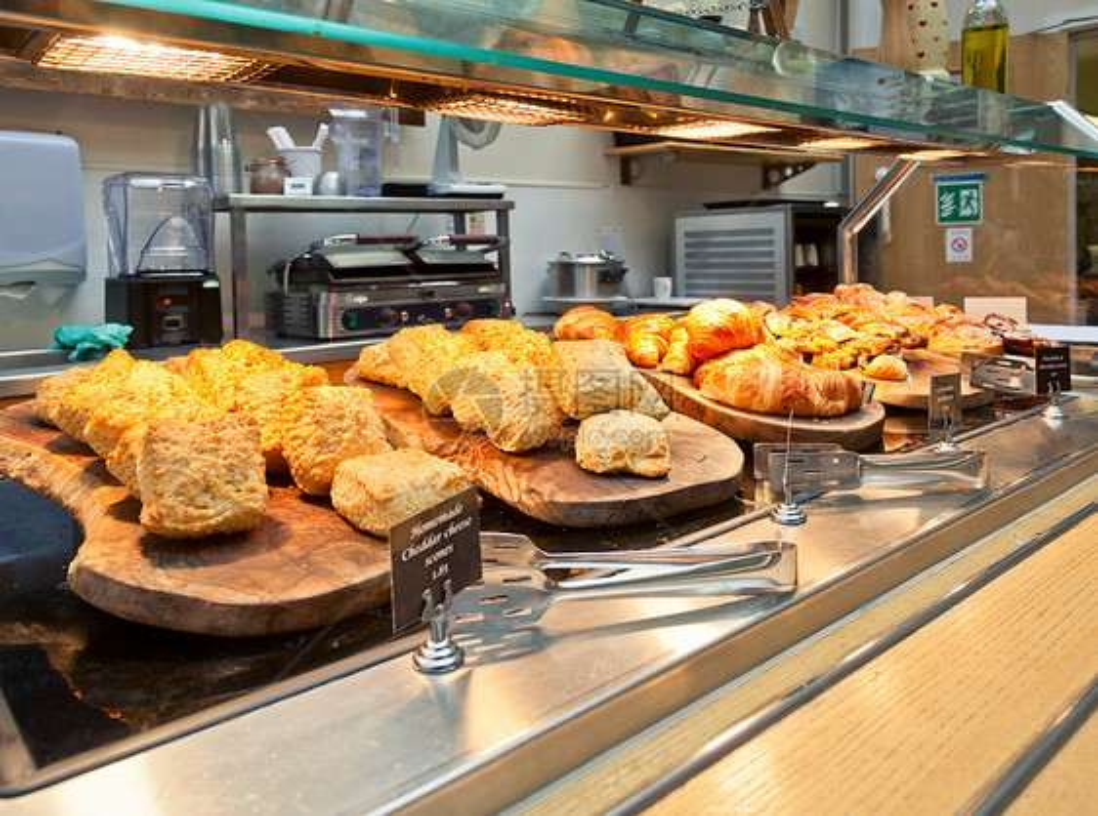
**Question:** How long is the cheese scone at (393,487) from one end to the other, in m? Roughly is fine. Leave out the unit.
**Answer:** 0.09

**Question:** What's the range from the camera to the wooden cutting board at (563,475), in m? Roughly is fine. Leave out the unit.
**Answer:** 1.15

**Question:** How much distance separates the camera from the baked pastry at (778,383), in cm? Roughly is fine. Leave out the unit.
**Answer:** 142

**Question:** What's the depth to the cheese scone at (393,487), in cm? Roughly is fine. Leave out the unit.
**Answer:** 99

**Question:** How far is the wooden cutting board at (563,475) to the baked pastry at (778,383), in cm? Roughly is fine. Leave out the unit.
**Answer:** 35

